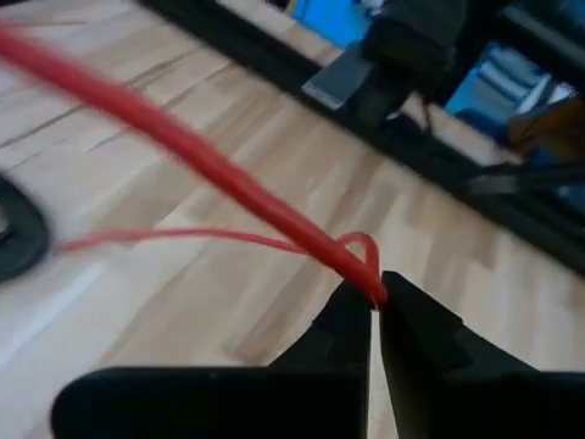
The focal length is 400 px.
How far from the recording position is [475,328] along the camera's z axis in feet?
1.151

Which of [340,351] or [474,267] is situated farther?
[474,267]

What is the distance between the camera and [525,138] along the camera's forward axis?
112.2 cm

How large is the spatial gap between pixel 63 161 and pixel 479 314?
386 millimetres

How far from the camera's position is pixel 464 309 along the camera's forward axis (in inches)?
14.24

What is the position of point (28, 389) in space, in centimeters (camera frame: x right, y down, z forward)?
(-14.5, 9.4, 23.0)

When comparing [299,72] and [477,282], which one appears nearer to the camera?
[477,282]

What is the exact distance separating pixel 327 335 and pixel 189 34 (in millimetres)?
508

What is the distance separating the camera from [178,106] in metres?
0.410

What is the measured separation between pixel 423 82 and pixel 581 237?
287mm

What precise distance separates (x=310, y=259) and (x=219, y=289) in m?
0.083

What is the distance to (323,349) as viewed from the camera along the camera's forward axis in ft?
0.208

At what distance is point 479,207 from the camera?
450mm

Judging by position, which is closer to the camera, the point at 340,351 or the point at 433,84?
the point at 340,351

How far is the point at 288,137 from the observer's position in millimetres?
434

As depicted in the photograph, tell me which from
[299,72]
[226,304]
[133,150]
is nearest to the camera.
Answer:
[226,304]

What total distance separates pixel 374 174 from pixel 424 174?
6.6cm

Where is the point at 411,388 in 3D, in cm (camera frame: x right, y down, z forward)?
(2.1, 3.0, 6.8)

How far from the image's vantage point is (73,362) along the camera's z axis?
24.4 centimetres

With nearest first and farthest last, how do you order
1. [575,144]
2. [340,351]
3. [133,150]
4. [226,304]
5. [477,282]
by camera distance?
[340,351], [226,304], [133,150], [477,282], [575,144]

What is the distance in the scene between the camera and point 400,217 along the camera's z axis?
0.412 m

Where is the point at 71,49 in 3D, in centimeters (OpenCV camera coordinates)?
(-21.8, -16.9, 41.2)

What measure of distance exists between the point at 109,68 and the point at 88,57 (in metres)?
0.023
